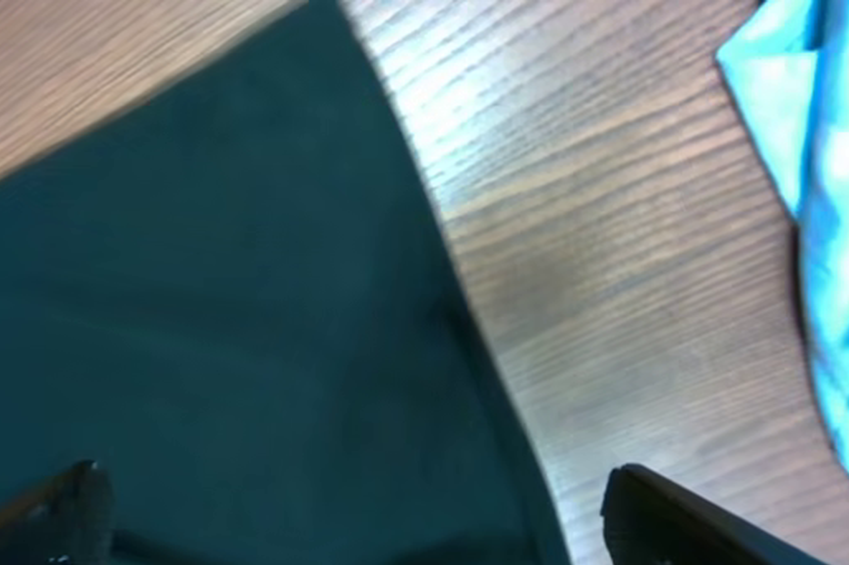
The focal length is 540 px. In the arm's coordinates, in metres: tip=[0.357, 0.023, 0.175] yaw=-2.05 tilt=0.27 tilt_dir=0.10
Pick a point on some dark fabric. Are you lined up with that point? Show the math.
Dark fabric: at (172, 311)
Going straight down, the gripper lands at: (414, 293)
Offset right in the picture ≈ -0.135 m
Offset up in the picture ≈ -0.016 m
Picture right, in the arm's axes = (cos(yaw), sin(yaw)) = (cos(-2.05), sin(-2.05)) = (-0.461, -0.887)
Picture up, in the arm's axes = (-sin(yaw), cos(yaw)) = (0.887, -0.461)
Move = offset right · picture right + offset up · picture up = -0.135 · (-0.461, -0.887) + (-0.016) · (0.887, -0.461) = (0.048, 0.127) m
New position = tip + move = (0.357, 0.023) + (0.048, 0.127) = (0.405, 0.150) m
Distance to move = √(0.048² + 0.127²) = 0.136 m
Lined up (within 0.02 m)? 0.136 ≥ 0.02, so no
